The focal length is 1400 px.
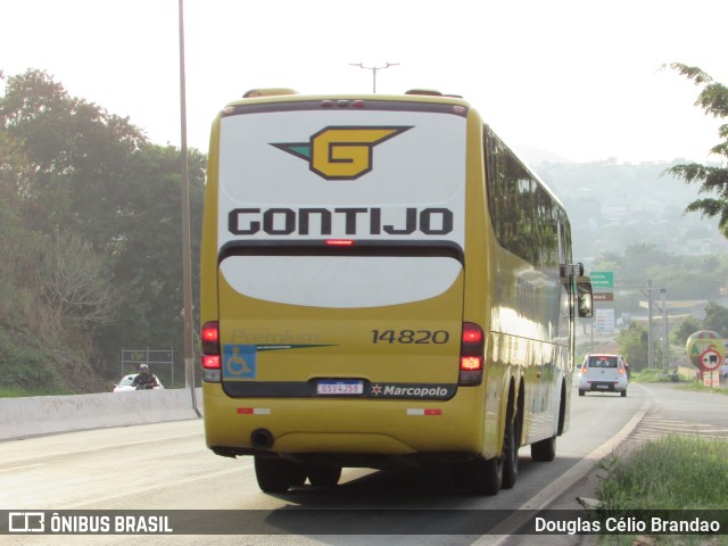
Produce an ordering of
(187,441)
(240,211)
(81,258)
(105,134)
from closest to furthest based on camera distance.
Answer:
1. (240,211)
2. (187,441)
3. (81,258)
4. (105,134)

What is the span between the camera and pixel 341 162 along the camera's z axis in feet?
39.4

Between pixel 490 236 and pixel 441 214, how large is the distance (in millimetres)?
549

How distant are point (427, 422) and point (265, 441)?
4.54 feet

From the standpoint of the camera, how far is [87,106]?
234 feet

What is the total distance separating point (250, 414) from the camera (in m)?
11.9

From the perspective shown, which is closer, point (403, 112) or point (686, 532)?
point (686, 532)

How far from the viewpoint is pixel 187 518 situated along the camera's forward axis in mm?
11555

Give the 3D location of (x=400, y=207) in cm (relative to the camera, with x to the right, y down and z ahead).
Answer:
(31, -55, 1188)

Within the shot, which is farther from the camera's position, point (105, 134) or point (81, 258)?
point (105, 134)

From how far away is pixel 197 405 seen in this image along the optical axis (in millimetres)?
36094

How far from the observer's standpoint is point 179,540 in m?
10.2

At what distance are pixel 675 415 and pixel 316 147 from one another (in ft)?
79.7

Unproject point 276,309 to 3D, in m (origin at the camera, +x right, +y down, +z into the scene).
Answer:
(-0.74, 0.31, 11.93)

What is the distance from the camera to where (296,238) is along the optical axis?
11969 millimetres

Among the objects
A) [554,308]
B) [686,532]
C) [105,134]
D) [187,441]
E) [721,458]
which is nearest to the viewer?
[686,532]

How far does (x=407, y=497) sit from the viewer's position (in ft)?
45.1

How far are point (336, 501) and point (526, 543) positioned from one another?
322 cm

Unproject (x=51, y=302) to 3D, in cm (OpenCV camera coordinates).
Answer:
(-1280, 119, 5750)

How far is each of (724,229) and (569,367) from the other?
47.0ft

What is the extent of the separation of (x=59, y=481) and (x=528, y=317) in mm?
5378

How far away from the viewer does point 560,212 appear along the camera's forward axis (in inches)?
801

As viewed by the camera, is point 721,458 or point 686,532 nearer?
point 686,532
